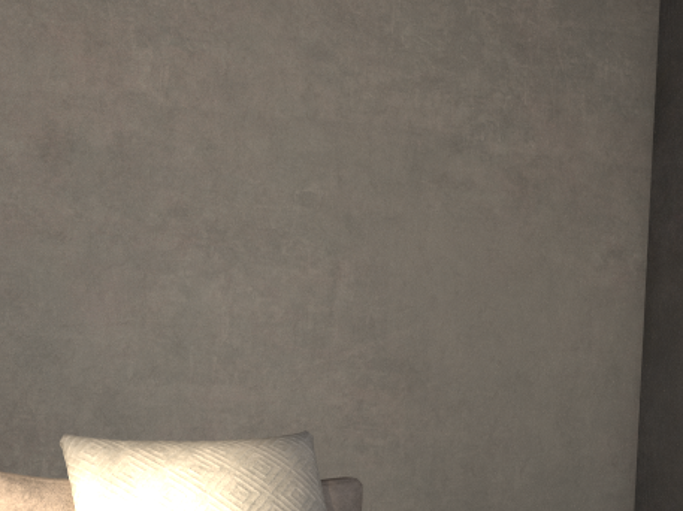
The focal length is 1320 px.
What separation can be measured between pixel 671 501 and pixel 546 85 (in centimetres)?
195

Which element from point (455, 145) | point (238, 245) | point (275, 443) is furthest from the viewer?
point (455, 145)

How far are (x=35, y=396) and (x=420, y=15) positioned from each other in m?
2.30

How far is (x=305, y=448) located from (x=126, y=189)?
8.75ft

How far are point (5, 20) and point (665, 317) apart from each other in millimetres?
3177

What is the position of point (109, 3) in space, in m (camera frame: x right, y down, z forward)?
(-0.89, -0.96, 5.12)

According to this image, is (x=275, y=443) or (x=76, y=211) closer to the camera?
(x=275, y=443)

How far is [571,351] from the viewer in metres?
6.02

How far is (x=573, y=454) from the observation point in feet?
19.7

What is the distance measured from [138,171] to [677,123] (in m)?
2.54

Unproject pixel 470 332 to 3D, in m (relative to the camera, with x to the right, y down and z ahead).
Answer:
(0.56, 0.34, 5.78)

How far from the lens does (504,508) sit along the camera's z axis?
19.1 feet

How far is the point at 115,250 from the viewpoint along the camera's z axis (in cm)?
508

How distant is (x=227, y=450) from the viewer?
8.37 ft

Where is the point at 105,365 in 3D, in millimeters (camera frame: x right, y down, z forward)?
(-910, 424, 5042)

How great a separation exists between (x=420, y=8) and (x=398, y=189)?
78cm

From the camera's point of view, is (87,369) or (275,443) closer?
(275,443)

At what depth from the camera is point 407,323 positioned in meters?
5.64

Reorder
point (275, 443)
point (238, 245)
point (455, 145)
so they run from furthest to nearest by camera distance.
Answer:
point (455, 145) > point (238, 245) > point (275, 443)

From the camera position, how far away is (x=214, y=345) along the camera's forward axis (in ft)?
17.2

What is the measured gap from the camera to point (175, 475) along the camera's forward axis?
2.45 metres

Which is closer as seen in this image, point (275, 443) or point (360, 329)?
point (275, 443)

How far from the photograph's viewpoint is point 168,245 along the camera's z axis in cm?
518
